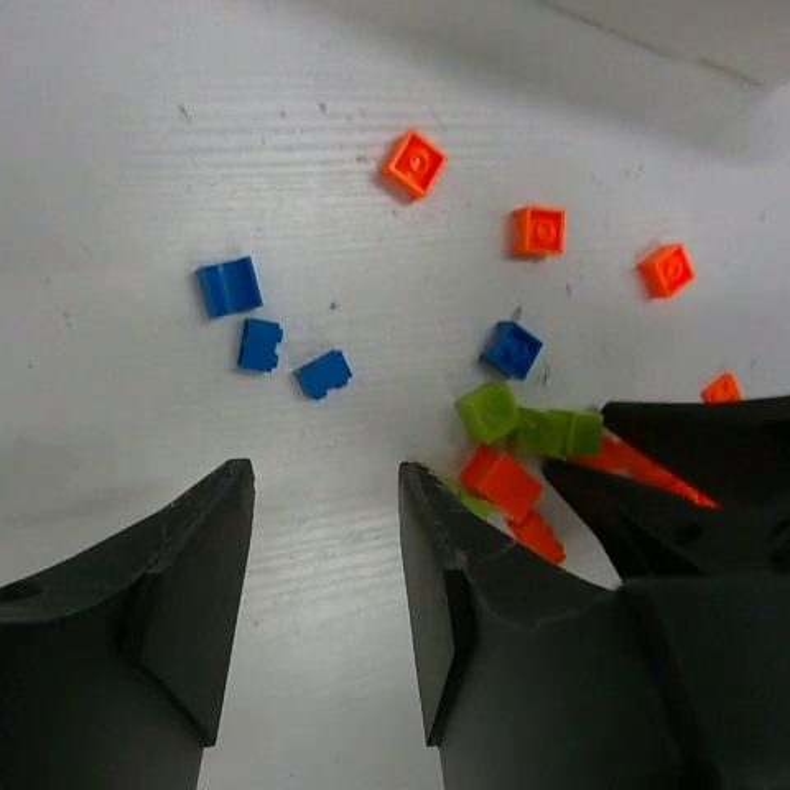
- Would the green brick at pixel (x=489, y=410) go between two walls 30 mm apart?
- yes
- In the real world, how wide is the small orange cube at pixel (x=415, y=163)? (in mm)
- 17 mm
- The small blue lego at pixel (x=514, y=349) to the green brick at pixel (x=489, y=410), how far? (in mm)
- 24 mm
